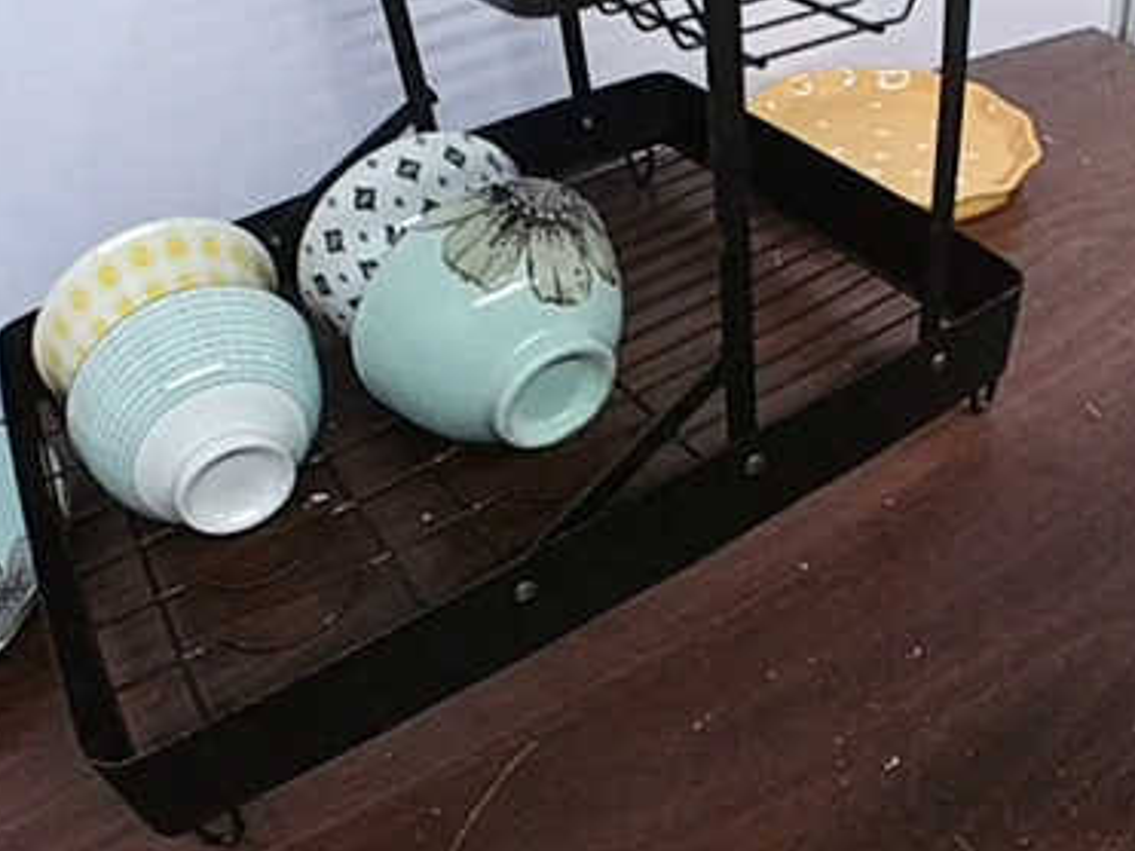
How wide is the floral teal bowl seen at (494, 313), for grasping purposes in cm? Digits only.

9.9

